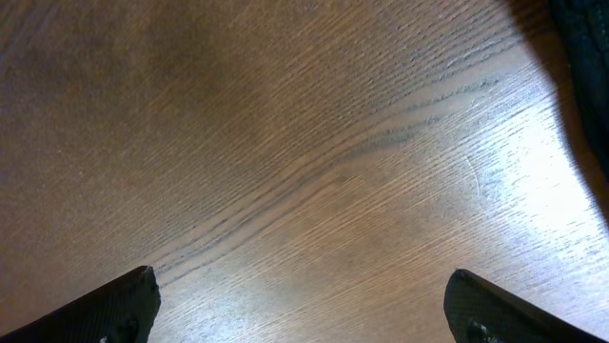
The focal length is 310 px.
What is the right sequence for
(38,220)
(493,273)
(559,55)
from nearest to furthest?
(559,55) → (493,273) → (38,220)

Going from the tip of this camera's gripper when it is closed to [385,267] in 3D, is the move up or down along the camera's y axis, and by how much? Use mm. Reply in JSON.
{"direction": "down", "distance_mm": 32}

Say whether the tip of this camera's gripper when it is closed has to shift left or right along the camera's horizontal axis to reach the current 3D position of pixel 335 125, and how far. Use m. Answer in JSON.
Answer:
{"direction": "right", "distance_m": 0.020}

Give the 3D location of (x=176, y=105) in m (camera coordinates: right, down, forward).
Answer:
(-0.075, -0.039, 0.184)

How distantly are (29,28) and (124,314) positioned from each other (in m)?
0.192

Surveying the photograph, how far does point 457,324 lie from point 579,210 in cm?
15.9

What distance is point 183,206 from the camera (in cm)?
20.9

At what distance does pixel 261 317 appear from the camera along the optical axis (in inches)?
9.48

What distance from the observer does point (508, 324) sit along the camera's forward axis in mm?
68

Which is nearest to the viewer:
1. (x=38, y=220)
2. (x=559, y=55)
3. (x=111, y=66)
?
(x=559, y=55)

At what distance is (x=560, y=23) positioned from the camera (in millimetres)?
149

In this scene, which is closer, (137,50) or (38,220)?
(137,50)

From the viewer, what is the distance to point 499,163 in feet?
0.590

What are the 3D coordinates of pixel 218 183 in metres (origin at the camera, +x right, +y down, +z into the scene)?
(-0.054, 0.009, 0.200)

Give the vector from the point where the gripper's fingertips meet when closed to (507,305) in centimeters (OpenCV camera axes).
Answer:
(4.7, -0.4, -2.5)

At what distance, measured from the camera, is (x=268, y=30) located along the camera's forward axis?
0.539 ft

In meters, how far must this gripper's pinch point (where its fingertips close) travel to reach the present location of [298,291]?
0.144

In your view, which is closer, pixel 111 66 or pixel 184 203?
pixel 111 66

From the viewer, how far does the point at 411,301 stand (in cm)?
22.3

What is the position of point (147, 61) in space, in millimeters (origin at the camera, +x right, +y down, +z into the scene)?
(-89, -62, 176)

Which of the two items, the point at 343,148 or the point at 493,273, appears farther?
the point at 493,273

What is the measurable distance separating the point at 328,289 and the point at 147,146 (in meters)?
0.158

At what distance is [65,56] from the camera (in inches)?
7.07

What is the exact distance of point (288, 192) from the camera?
0.652 feet

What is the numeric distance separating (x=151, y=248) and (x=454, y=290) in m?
0.206

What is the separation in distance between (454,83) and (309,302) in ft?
0.581
